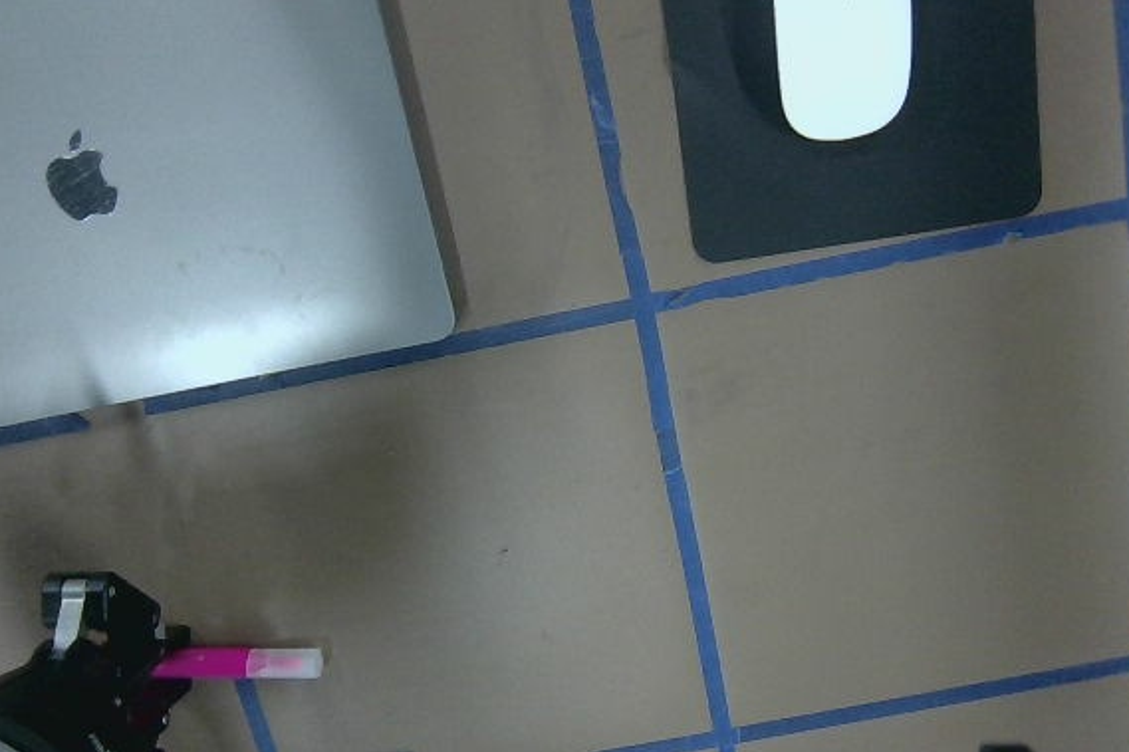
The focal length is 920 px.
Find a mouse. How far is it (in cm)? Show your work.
Position in the image: (842, 12)
Endpoints: (776, 51), (911, 51)
Span in the image = 911 - 776 = 135 px
True span: about 5.9 cm
Depth = focal length * true span / span in the image = 920 * 5.9 / 135 = 40.2 cm
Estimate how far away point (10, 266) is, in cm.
42.7
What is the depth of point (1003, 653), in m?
0.49
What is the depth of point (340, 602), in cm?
48.1
